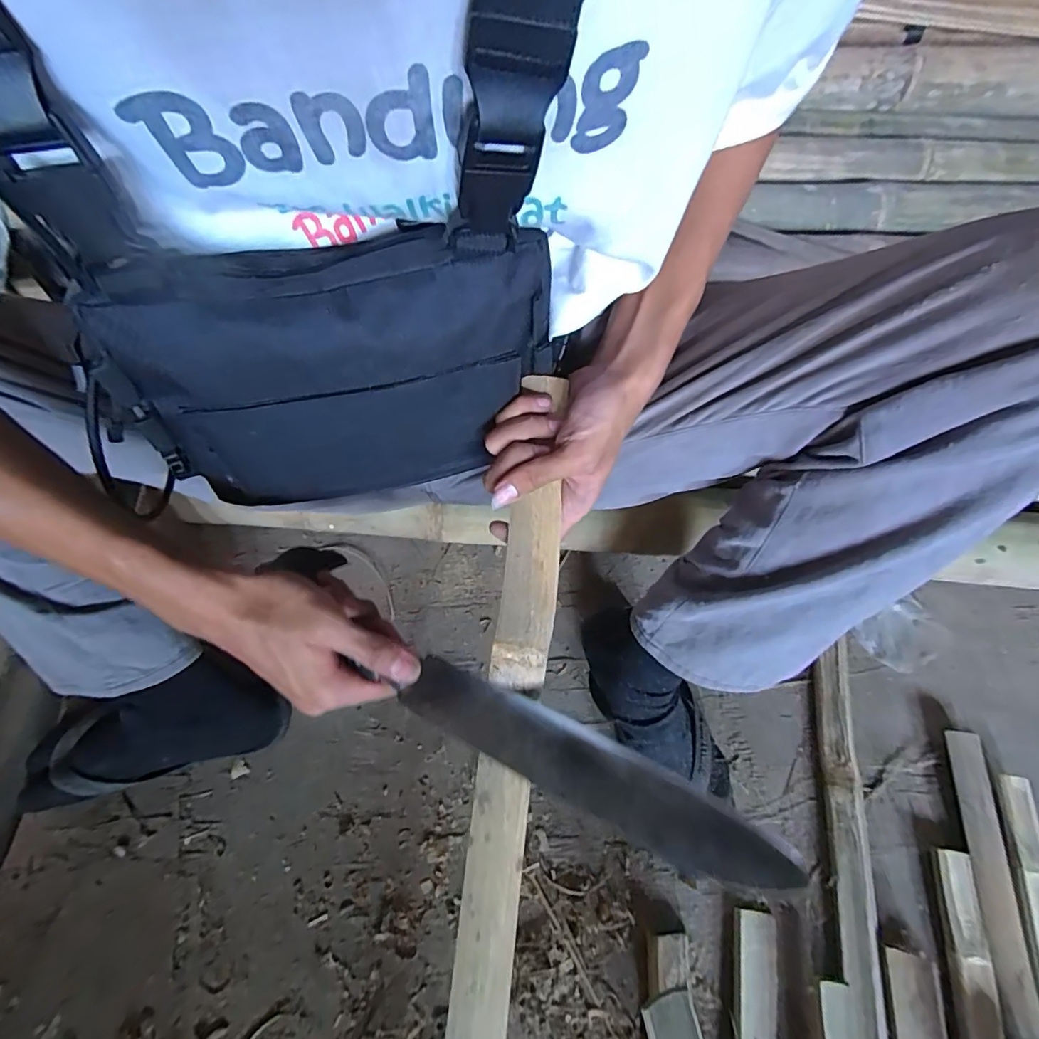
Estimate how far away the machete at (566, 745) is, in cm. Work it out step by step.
Endpoints: (266, 563), (777, 891)
True span ≈ 35.5 cm
Span in pixels = √((777 − 266)² + (891 − 563)²) = 607 px
Focal length ≈ 500 px
Depth = focal length × true span / span in pixels = 500 × 35.5 / 607 = 29.2 cm
